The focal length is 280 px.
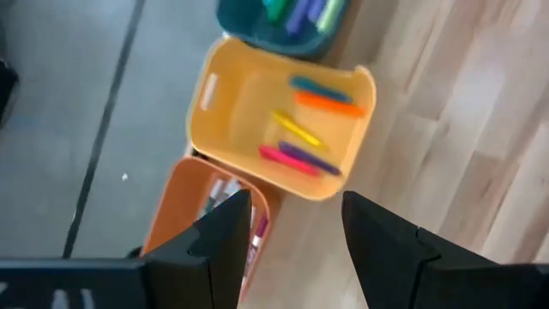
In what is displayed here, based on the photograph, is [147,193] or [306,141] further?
[147,193]

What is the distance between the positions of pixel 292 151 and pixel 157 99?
135.5 centimetres

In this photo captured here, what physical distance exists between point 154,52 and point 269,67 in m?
1.403

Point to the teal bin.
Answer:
[236,21]

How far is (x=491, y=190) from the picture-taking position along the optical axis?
0.980ft

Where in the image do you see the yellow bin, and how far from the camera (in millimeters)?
(215,95), 366 millimeters

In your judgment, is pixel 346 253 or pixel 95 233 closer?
pixel 346 253

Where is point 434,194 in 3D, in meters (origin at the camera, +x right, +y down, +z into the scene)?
(0.182, 0.043, 0.318)

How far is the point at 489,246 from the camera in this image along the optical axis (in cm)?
29.7

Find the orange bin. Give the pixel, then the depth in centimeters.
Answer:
[176, 215], 38.8 centimeters

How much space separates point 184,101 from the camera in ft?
4.727

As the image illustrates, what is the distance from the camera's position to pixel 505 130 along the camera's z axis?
0.971 ft

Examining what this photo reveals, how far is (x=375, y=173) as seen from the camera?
0.342 metres

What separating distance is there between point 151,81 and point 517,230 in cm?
163.5

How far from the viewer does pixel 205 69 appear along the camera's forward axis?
0.330 m

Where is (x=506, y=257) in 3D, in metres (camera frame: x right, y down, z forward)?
(0.244, 0.106, 0.292)

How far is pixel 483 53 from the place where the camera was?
306 millimetres

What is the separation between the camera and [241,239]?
3.33 inches

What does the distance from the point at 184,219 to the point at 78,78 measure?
186.7 centimetres

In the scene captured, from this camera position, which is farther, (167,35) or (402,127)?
(167,35)
